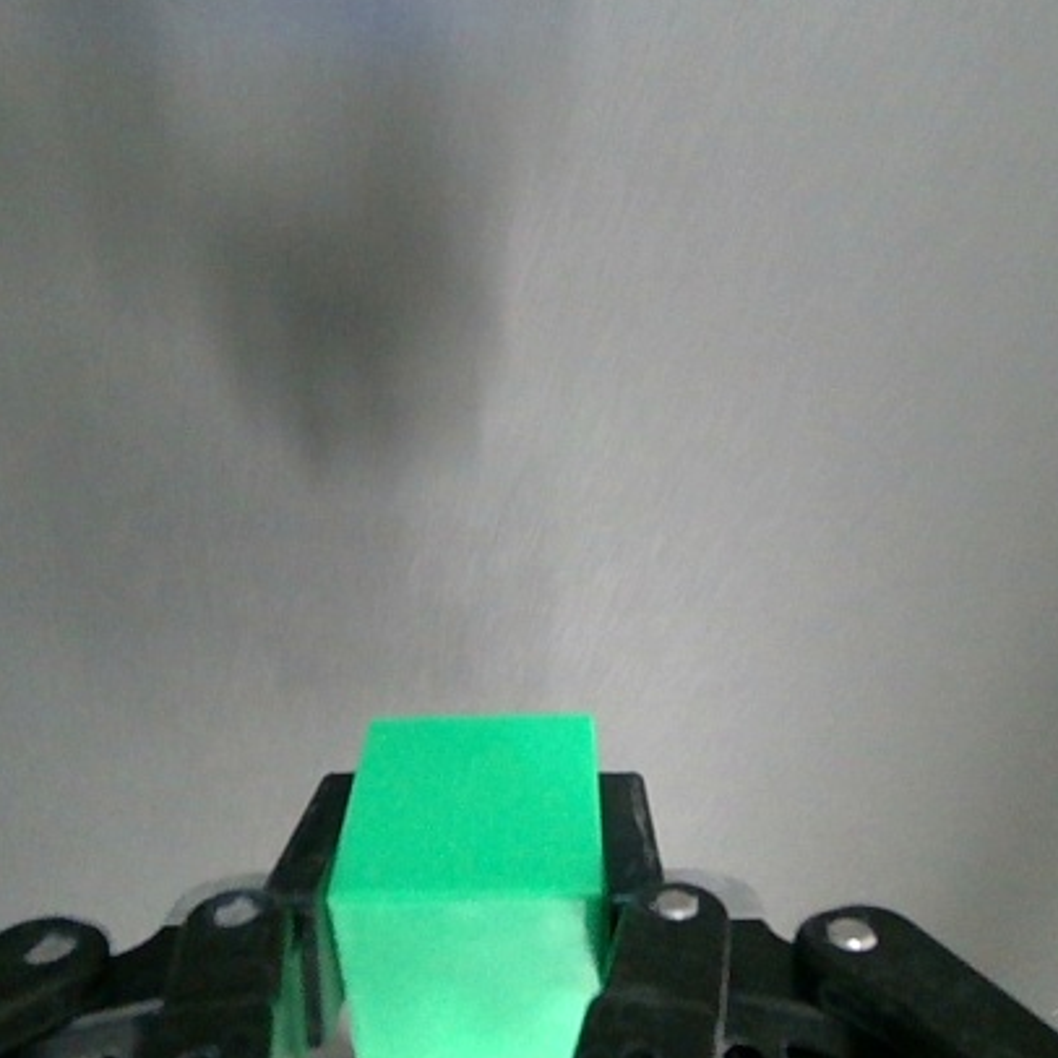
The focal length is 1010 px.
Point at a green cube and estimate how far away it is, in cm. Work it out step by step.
Location: (470, 895)
Endpoints: (329, 892), (603, 892)
Apparent size = 603 - 329 = 274 px
Actual size ≈ 3.4 cm
Depth = focal length · actual size / apparent size = 1010 · 3.4 / 274 = 12.5 cm
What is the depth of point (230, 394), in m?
0.201
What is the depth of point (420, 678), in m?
0.243
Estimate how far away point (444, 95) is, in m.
0.178
